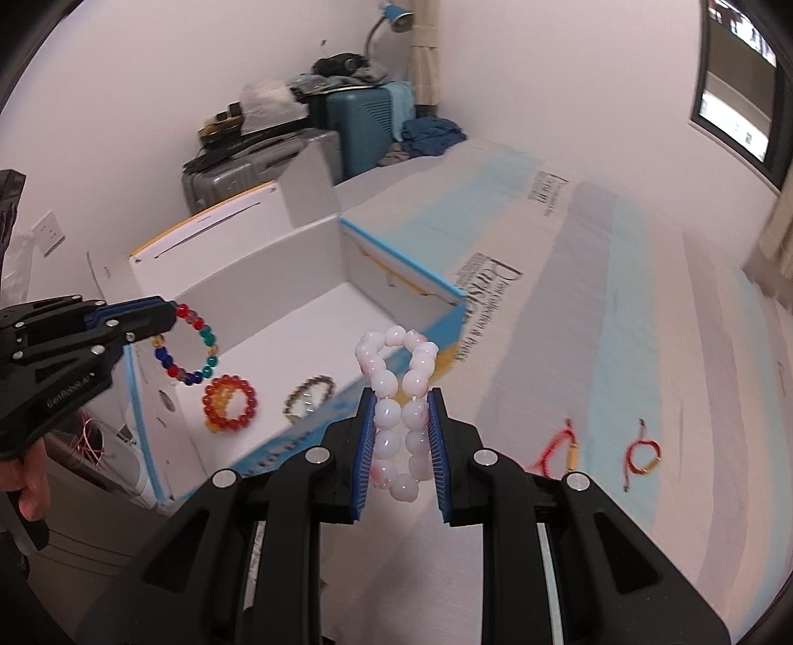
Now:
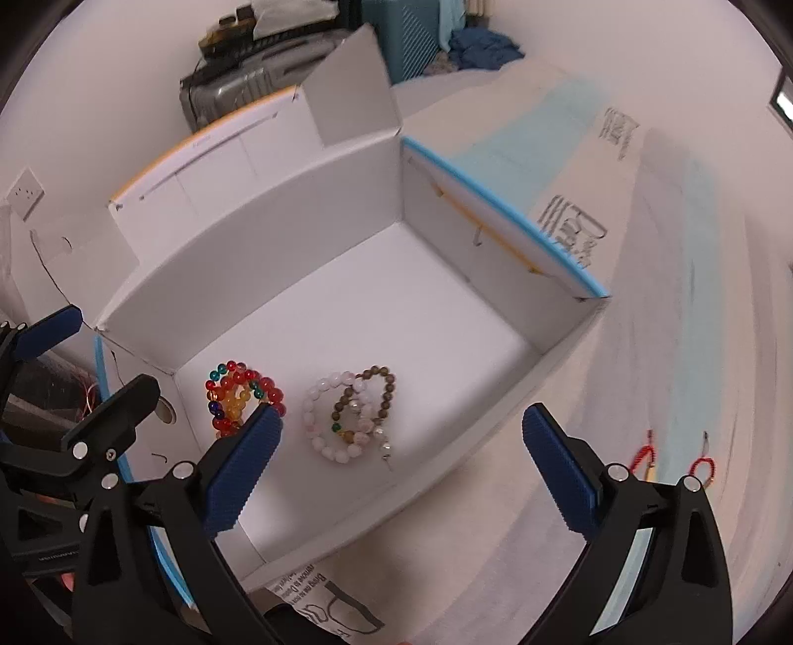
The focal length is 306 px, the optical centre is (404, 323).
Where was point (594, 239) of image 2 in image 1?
[507, 282]
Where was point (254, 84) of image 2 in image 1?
[243, 175]
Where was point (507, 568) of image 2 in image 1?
[436, 533]
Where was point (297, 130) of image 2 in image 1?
[274, 216]
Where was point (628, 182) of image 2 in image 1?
[550, 233]
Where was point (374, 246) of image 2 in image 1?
[327, 299]
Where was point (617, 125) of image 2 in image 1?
[545, 185]
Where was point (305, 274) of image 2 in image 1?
[277, 318]
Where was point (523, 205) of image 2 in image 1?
[444, 263]
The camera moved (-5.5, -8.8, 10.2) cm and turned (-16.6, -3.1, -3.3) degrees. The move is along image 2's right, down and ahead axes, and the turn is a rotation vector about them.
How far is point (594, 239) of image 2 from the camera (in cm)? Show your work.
Same point in image 1: (507, 282)
Lens distortion: too large to triangulate
Estimated depth ≈ 37.4 cm
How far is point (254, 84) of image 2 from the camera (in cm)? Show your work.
Same point in image 1: (243, 175)
Lens distortion: too large to triangulate
Estimated depth ≈ 38.2 cm
